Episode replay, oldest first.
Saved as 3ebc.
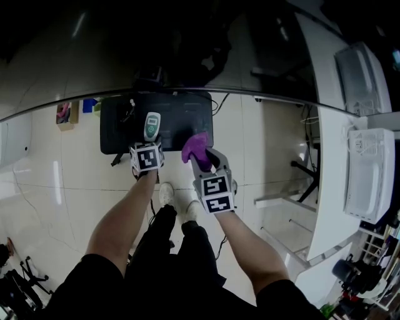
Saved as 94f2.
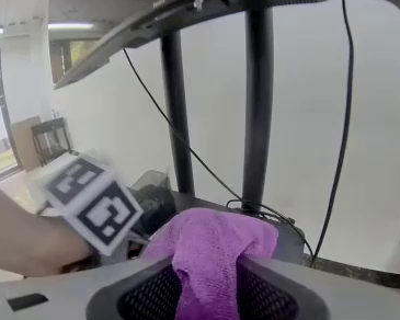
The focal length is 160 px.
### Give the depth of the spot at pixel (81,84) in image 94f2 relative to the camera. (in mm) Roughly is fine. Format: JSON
{"answer_mm": 1388}

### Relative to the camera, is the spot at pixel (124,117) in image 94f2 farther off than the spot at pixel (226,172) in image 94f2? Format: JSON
{"answer": true}

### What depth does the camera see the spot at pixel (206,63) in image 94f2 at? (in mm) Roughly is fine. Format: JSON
{"answer_mm": 659}

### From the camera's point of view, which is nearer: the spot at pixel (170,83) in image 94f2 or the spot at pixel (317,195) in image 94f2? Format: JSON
{"answer": "spot at pixel (170,83) in image 94f2"}

